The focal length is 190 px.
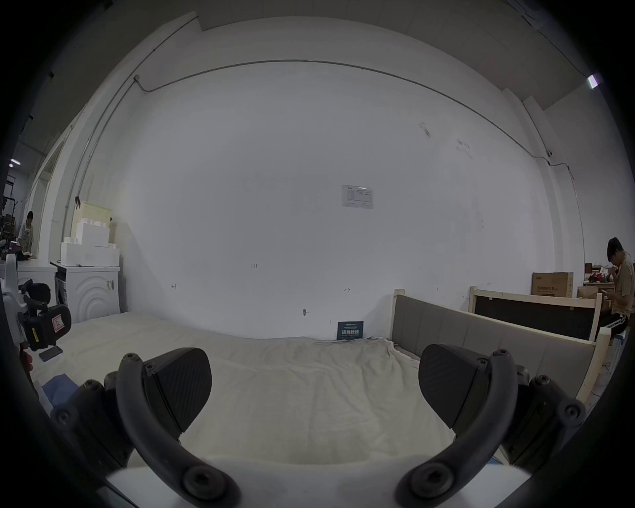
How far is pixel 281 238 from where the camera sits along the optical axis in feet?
3.935

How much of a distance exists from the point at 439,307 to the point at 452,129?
6.552 feet

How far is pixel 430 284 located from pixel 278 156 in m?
1.483

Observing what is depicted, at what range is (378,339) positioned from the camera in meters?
1.079

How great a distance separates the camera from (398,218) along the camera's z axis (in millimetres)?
1271

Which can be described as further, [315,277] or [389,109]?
[389,109]

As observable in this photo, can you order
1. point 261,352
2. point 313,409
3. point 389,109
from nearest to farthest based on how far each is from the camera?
point 313,409
point 261,352
point 389,109

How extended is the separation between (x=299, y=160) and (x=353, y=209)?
525mm

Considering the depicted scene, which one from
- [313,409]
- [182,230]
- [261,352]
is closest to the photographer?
[313,409]

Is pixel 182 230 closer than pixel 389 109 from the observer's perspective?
Yes

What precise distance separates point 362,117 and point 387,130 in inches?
9.46

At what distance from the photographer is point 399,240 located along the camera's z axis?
4.135 ft

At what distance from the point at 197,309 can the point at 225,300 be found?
24.5cm

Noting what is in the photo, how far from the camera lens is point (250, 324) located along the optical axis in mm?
1139

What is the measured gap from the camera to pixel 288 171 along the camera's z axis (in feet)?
4.041

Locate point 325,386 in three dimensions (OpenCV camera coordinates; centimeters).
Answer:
(2.9, 50.4, 60.7)

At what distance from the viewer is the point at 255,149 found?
1.224 metres

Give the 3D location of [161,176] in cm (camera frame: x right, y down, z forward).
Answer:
(-134.3, -67.4, 115.1)

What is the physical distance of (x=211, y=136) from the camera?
1.206 metres

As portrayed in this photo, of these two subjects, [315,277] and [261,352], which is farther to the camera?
[315,277]

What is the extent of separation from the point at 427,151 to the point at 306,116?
1108 mm

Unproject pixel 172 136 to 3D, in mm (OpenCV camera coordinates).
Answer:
(-1372, -1112, 1177)

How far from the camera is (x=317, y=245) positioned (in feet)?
3.985
